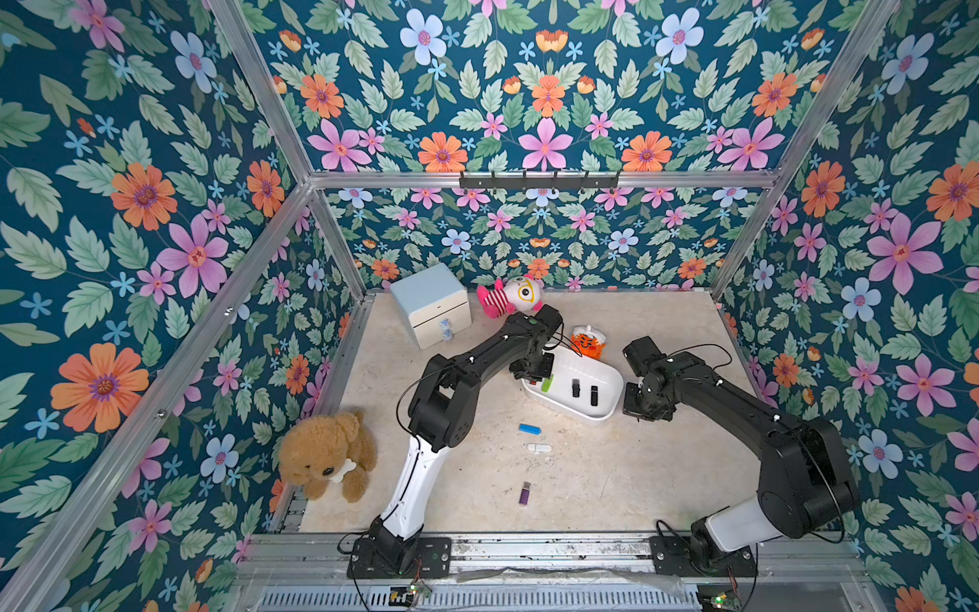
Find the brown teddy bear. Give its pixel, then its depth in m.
(315, 452), 0.699 m
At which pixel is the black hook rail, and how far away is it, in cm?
(524, 182), 94.1 cm
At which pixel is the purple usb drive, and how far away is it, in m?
(523, 498), 0.828 m
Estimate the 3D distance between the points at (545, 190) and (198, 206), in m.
0.738
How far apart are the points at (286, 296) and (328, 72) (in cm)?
50.6
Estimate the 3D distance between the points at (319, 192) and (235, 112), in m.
0.251
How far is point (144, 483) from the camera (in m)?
0.567
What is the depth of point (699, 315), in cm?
117.8
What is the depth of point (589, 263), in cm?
118.9
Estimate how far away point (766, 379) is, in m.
1.034
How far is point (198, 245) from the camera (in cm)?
66.5
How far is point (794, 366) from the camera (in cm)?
93.5
